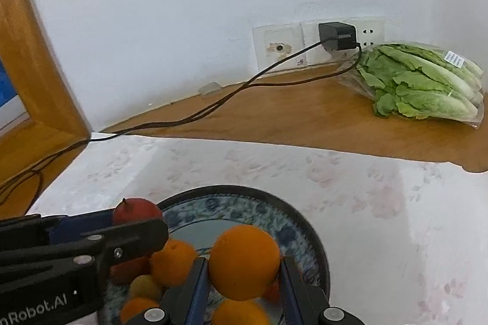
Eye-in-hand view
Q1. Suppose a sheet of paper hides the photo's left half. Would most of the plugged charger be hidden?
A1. no

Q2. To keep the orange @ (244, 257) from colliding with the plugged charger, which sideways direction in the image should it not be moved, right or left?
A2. right

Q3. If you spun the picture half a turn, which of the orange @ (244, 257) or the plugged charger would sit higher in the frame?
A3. the orange

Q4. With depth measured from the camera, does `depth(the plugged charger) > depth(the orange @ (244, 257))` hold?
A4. yes

